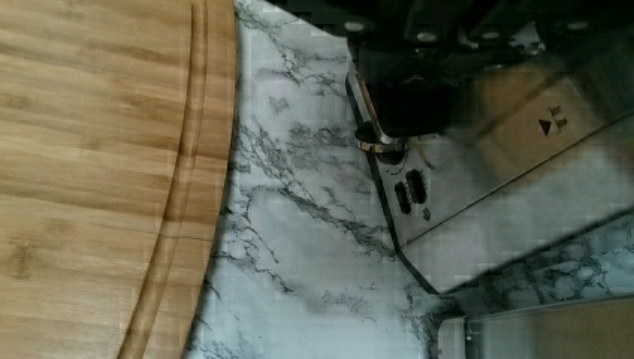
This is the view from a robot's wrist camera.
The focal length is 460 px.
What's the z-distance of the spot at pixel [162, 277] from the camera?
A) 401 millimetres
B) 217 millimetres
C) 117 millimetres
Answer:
B
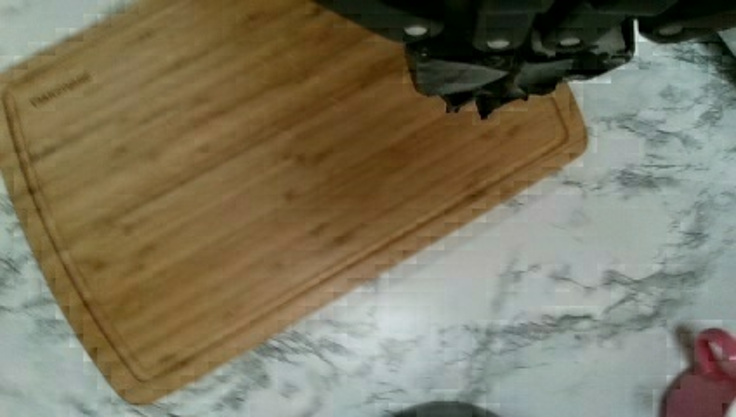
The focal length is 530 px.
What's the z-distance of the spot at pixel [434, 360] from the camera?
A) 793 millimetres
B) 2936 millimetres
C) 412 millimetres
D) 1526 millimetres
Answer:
C
